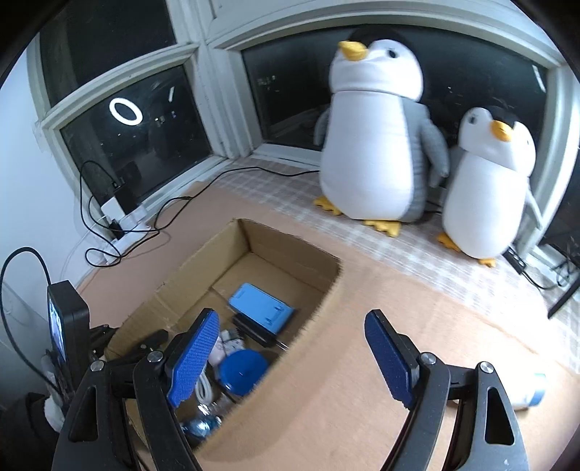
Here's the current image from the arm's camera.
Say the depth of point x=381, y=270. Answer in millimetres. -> Approximately 270 millimetres
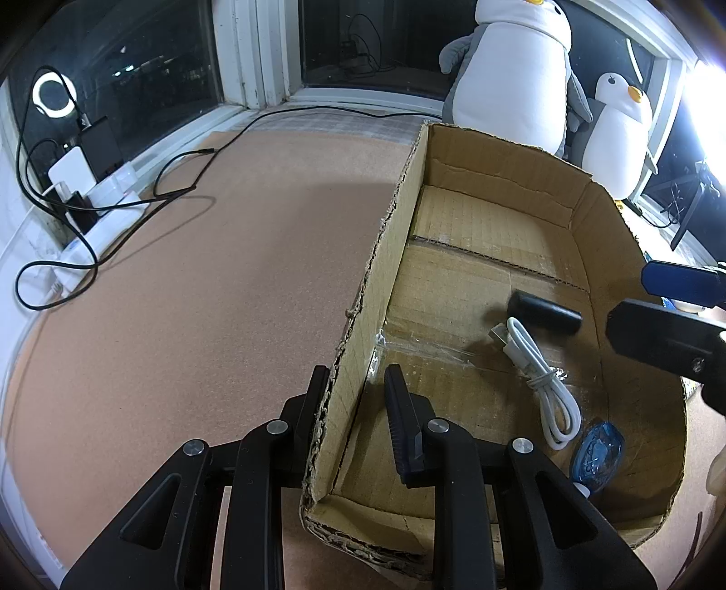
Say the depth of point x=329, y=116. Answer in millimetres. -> Approximately 359 millimetres
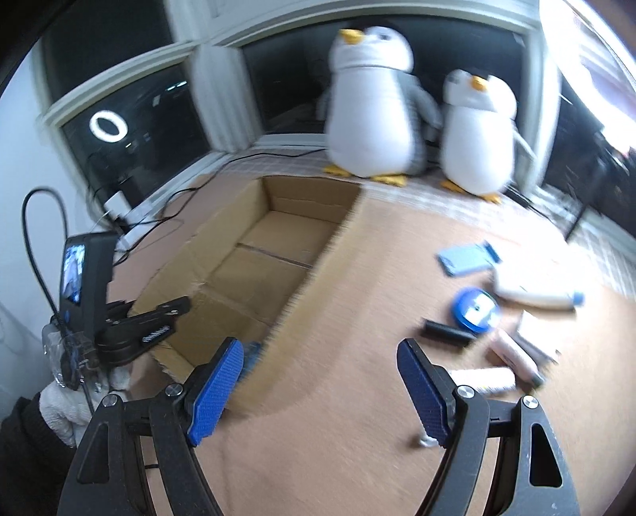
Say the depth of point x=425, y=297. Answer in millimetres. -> Approximately 232 millimetres
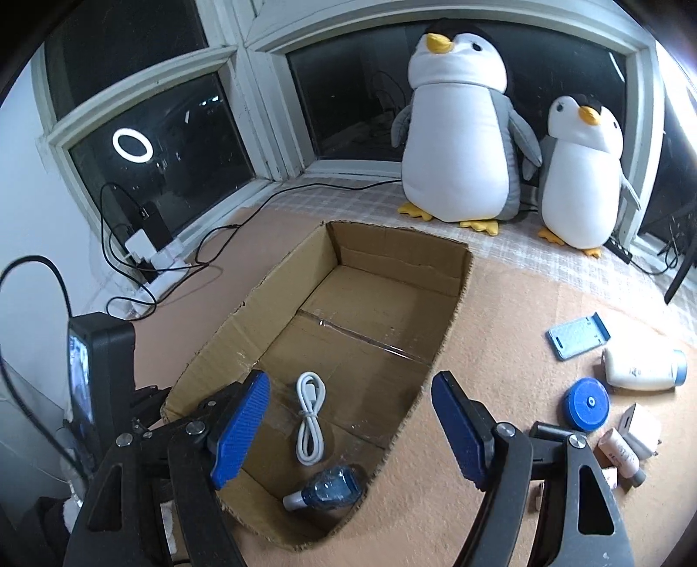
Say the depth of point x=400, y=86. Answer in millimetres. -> Approximately 349 millimetres
